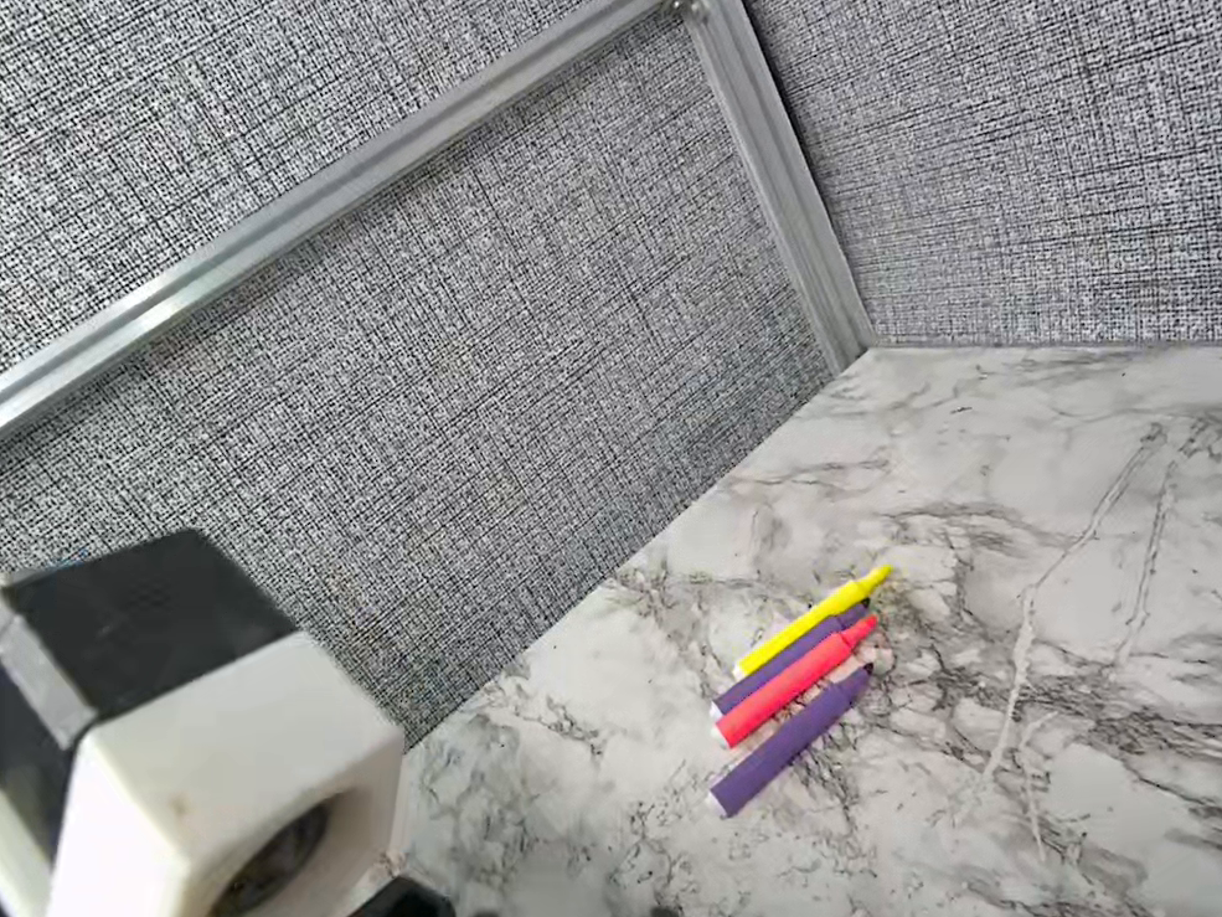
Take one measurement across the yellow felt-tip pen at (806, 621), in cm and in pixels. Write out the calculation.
Actual size ≈ 12.0 cm
Edges: (735, 667), (892, 568)
Size in the image = √((892 - 735)² + (667 - 568)²) = 186 px
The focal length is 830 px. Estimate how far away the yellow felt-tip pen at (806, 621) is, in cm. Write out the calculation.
Distance from the camera = focal length × actual size / size in the image = 830 × 12.0 / 186 = 53.5 cm
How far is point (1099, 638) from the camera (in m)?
0.423
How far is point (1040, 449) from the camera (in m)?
0.571
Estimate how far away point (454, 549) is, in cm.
76.5
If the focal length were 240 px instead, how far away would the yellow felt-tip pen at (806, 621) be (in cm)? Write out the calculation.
Distance from the camera = focal length × actual size / size in the image = 240 × 12.0 / 186 = 15.5 cm
